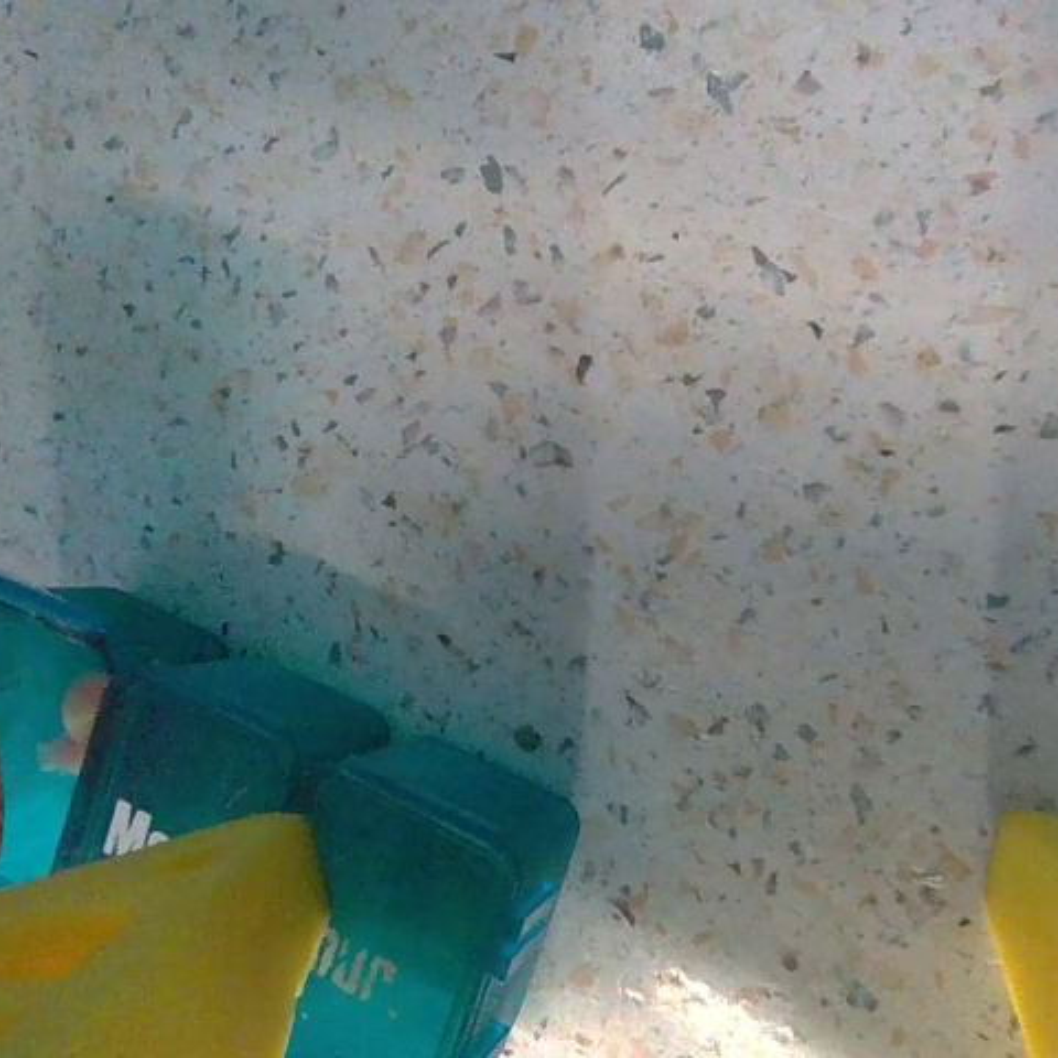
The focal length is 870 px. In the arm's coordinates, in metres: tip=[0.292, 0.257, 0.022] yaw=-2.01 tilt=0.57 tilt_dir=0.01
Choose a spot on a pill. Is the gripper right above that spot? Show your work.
Pill: at (80, 710)
Going straight down, the gripper lands at: (680, 824)
Offset right in the picture ~ -0.070 m
Offset up in the picture ~ 0.015 m
Picture right, in the arm's axes = (cos(yaw), sin(yaw)) = (cos(-2.01), sin(-2.01)) = (-0.425, -0.905)
Picture up, in the arm's axes = (-sin(yaw), cos(yaw)) = (0.905, -0.425)
Move = offset right * picture right + offset up * picture up = -0.070 * (-0.425, -0.905) + 0.015 * (0.905, -0.425) = (0.043, 0.057) m
New position = tip + move = (0.292, 0.257) + (0.043, 0.057) = (0.335, 0.314) m
Length of the move = sqrt(0.043**2 + 0.057**2) = 0.071 m
Lined up (within 0.02 m)? 0.071 >= 0.02, so no
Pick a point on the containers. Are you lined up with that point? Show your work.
Containers: at (404, 882)
Going straight down, the gripper lands at: (680, 824)
Offset right in the picture ~ -0.025 m
Offset up in the picture ~ -0.003 m
Picture right, in the arm's axes = (cos(yaw), sin(yaw)) = (cos(-2.01), sin(-2.01)) = (-0.425, -0.905)
Picture up, in the arm's axes = (-sin(yaw), cos(yaw)) = (0.905, -0.425)
Move = offset right * picture right + offset up * picture up = -0.025 * (-0.425, -0.905) + (-0.003) * (0.905, -0.425) = (0.008, 0.024) m
New position = tip + move = (0.292, 0.257) + (0.008, 0.024) = (0.300, 0.281) m
Length of the move = sqrt(0.008**2 + 0.024**2) = 0.025 m
Lined up (within 0.02 m)? 0.025 >= 0.02, so no
